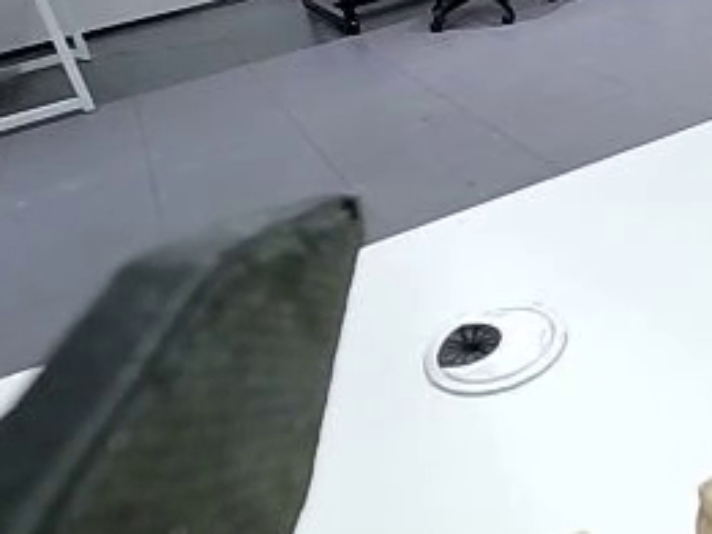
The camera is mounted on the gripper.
1. What's the camera depth reading for pixel (285, 311), in cm? Use a full sentence.
The camera sees pixel (285, 311) at a depth of 8.3 centimeters.
2. How far off is pixel (476, 410) from whoever took this picture, in cm? Use a full sentence.
In this image, the depth of pixel (476, 410) is roughly 31.9 centimeters.
3. I'm wondering how far pixel (282, 491) is from pixel (91, 309). Give it in cm. Use a full sentence.
A straight line from pixel (91, 309) to pixel (282, 491) would be 2.5 centimeters long.
4. is pixel (91, 309) behind pixel (416, 325) depth-wise
Answer yes or no.
No
5. I'd like the distance from the camera to pixel (538, 243). Give it in cm. Use a full sentence.
The photo places pixel (538, 243) at a depth of 40.6 centimeters.
6. Using depth, how far is pixel (476, 410) from pixel (416, 325), in cm? Use a full sentence.
The direct distance between pixel (476, 410) and pixel (416, 325) works out to 6.8 centimeters.
7. Estimate the extra distance from the camera to pixel (396, 407) compared with pixel (282, 491). Give it in cm. Use a full sentence.
Subtracting the depth of pixel (282, 491) from that of pixel (396, 407) gives 25.2 centimeters.
